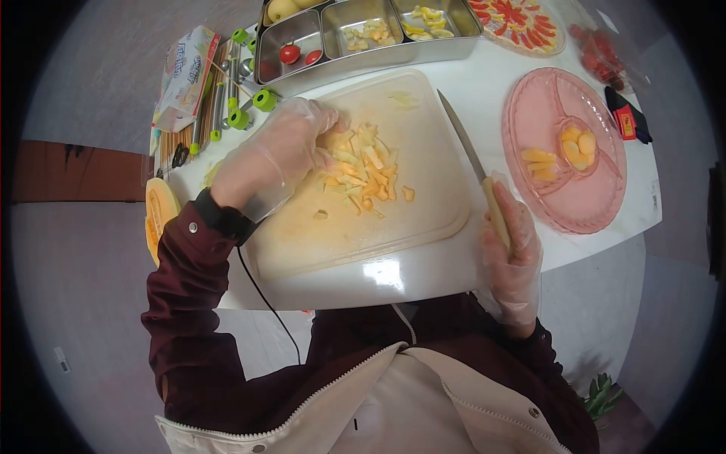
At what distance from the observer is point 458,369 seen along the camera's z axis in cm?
15.2

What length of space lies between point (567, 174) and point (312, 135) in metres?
0.333

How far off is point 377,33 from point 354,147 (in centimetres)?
20.2

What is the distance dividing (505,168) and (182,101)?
532 mm

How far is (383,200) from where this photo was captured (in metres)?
0.285

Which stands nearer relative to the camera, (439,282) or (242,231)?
(242,231)

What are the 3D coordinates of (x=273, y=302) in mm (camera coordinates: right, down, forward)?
(-155, 131, 340)

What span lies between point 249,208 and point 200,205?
0.056m

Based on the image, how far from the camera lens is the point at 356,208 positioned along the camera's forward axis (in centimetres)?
29.4

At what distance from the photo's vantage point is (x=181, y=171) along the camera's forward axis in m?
0.369

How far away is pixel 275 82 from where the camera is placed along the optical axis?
270 millimetres

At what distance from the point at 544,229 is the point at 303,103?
34.6 cm

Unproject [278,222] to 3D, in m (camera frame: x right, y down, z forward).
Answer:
(-0.130, 0.002, 0.317)

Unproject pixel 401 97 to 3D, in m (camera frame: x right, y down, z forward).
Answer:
(0.044, -0.167, 0.282)

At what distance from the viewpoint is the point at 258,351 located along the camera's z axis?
1203 millimetres

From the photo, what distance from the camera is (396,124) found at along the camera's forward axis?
0.284 m

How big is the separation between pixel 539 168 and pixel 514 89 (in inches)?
4.50

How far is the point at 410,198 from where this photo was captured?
28.3cm

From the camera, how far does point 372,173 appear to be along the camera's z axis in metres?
0.288
